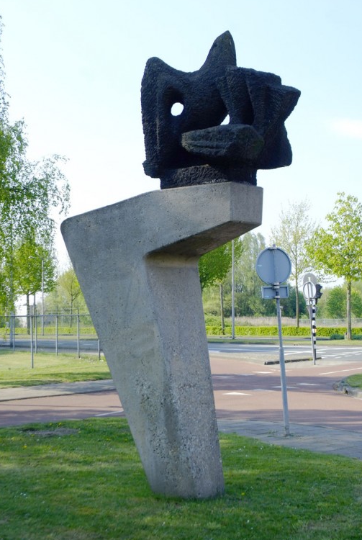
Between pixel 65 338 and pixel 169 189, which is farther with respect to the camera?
pixel 65 338

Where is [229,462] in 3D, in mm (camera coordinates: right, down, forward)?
(569, 2238, 7815)

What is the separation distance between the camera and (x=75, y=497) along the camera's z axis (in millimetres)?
6188

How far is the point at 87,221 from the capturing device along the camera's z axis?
6.64m

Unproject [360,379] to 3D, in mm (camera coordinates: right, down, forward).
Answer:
(5065, 3069, 18911)

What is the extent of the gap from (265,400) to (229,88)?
1068 centimetres

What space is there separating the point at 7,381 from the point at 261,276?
11522mm

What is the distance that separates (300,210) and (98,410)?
124ft

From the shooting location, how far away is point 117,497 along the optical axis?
20.1 ft

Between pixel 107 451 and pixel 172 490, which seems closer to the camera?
pixel 172 490

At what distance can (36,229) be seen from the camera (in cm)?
2038

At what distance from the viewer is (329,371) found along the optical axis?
22.9 meters

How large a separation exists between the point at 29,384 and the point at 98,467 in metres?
12.0

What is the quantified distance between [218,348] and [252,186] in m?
30.7

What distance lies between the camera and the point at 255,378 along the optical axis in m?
21.4

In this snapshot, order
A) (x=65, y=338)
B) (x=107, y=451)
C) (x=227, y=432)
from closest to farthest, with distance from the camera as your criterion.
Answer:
(x=107, y=451)
(x=227, y=432)
(x=65, y=338)

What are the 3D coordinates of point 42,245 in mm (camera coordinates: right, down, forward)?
(-4319, -776, 21076)

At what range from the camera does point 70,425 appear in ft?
36.3

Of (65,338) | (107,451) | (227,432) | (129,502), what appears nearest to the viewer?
(129,502)

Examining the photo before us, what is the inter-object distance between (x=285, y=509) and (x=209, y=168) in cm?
306

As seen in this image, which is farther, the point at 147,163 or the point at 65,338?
the point at 65,338

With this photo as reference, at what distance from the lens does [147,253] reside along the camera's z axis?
6.20 metres

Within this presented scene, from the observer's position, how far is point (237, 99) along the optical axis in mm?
6097
